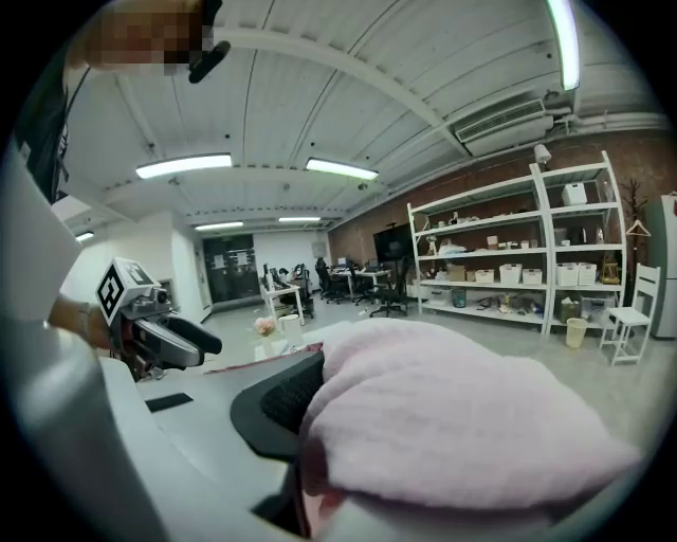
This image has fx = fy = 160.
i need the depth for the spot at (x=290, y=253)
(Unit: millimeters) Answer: Approx. 6283mm
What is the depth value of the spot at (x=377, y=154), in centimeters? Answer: Approx. 258.7cm
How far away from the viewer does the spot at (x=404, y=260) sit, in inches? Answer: Approx. 111.6in
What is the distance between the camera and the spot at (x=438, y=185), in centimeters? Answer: Approx. 288.9cm
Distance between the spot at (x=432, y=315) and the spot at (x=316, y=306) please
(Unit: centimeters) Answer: Approx. 318.2cm
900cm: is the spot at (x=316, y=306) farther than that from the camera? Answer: No
